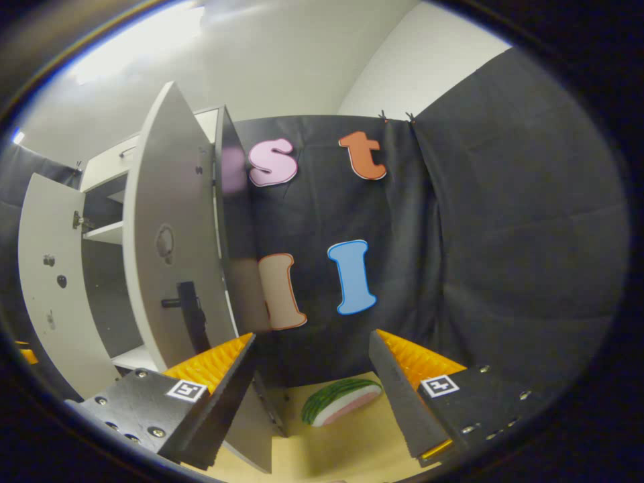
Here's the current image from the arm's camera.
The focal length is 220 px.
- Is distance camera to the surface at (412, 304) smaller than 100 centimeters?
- yes
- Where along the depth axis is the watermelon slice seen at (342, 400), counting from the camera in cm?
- 48.5 centimeters
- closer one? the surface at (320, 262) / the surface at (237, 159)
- the surface at (237, 159)
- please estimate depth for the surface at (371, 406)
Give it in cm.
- 50.8 centimeters
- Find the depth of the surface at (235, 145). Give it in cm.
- 56.3 centimeters
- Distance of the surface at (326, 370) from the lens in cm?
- 72.3 centimeters
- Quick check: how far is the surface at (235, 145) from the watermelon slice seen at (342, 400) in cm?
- 95.4 centimeters
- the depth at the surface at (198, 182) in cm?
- 31.5 centimeters
